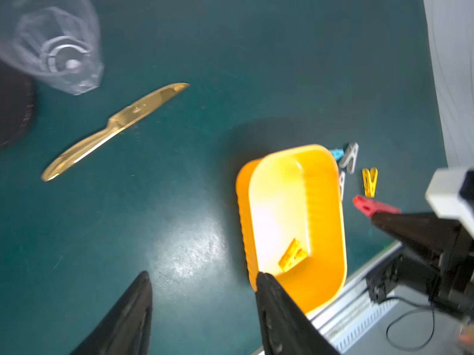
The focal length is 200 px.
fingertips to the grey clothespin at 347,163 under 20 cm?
no

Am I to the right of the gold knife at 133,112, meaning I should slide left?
yes

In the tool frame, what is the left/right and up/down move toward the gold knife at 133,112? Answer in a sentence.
Aligning the claw with the gold knife at 133,112 in the gripper frame takes 101 mm to the left and 35 mm up.

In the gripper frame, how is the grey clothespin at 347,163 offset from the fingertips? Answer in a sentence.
Using the gripper's own axes, the move from the fingertips to the grey clothespin at 347,163 is 281 mm to the right, 75 mm down and 304 mm forward.

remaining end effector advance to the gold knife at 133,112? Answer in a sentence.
Ignoring sideways offset, the gold knife at 133,112 is ahead of the fingertips along the gripper's axis by 215 mm.

